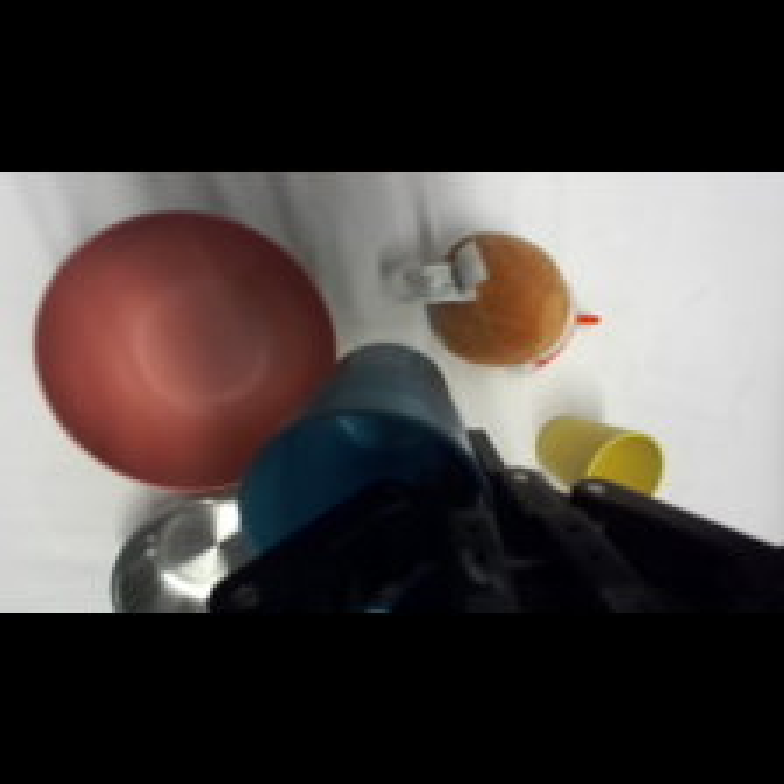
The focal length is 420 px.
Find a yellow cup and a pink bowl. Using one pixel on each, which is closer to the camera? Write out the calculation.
Yellow cup: at (568, 449), depth ≈ 37.7 cm
Pink bowl: at (169, 348), depth ≈ 31.0 cm
Depths: 31.0 < 37.7
Closer: pink bowl
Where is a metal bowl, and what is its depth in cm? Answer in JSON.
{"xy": [176, 558], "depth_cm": 35.1}
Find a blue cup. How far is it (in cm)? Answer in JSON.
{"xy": [386, 411], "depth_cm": 11.1}
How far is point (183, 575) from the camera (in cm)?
35.5
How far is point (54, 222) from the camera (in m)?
0.28
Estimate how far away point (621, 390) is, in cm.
43.9
